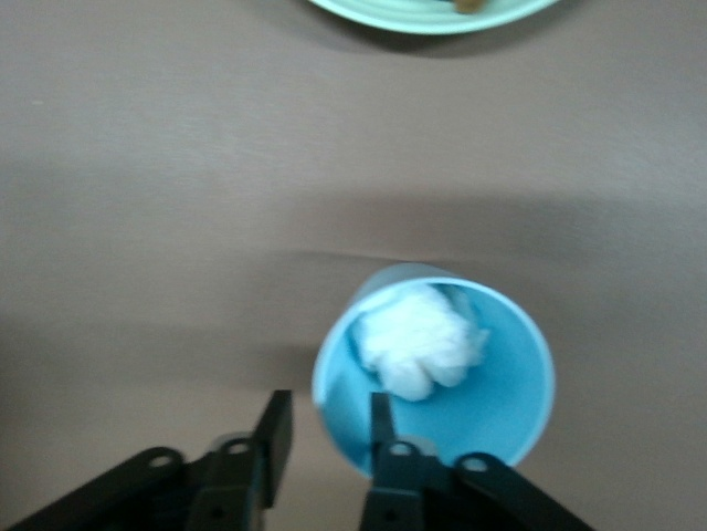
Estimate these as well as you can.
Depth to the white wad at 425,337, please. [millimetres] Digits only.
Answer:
179
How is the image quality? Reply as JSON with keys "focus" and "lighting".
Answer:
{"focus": "slightly blurry", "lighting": "dim with soft shadows"}
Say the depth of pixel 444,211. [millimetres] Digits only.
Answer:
208
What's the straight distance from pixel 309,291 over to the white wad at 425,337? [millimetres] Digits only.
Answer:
67
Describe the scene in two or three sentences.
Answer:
A light blue cup with a crumpled white wad inside sits on a plain grey-brown surface. The two black jaws of a gripper reach in from the bottom edge, one of them overlapping the cup. Part of a pale green plate with something brown on it shows at the top.
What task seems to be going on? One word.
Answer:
Grasping
